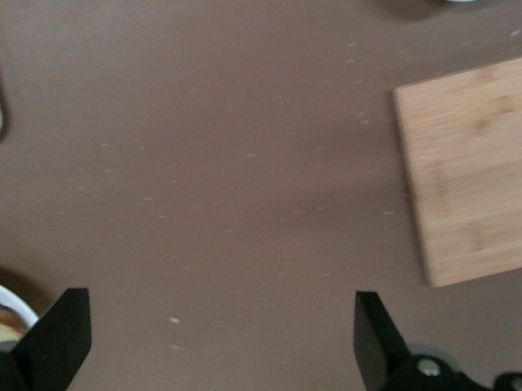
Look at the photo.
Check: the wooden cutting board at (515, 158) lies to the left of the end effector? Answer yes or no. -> no
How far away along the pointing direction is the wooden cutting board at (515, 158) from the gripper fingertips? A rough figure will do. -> Approximately 0.33 m.
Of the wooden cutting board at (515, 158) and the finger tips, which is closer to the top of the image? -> The wooden cutting board at (515, 158).
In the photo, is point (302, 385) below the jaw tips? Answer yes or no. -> Yes.
